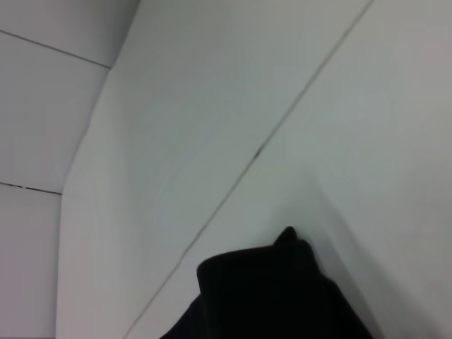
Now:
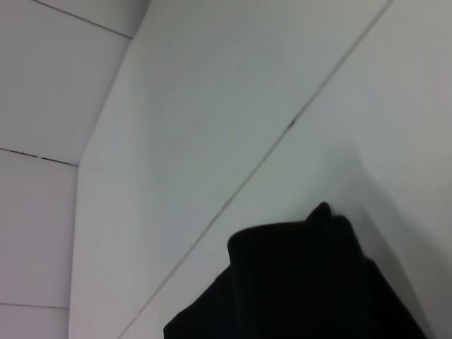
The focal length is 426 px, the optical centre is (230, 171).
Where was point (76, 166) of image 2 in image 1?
[59, 194]
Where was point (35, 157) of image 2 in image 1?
[20, 187]
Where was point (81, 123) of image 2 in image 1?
[63, 152]
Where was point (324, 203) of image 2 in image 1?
[290, 227]
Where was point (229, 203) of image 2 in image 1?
[205, 229]
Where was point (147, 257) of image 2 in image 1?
[130, 284]
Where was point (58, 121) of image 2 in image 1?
[40, 151]
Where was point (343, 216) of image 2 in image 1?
[305, 241]
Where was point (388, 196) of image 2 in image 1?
[345, 220]
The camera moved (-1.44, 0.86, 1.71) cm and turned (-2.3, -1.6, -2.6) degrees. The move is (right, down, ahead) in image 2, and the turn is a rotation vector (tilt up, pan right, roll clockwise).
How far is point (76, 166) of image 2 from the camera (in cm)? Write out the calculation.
Same point in image 1: (59, 194)
Lens distortion: small
Without the rotation = (59, 194) rotated by (2.3, 1.6, 2.6) degrees = (72, 169)
Shift in x = 72 - 76 = -4 px, too small to triangulate
Depth ≈ 113.6 cm
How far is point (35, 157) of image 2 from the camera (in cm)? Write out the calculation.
Same point in image 1: (20, 187)
Lens distortion: small
Without the rotation = (20, 187) rotated by (2.3, 1.6, 2.6) degrees = (35, 161)
Shift in y = 161 - 157 = 4 px, too small to triangulate
Depth ≈ 108.4 cm
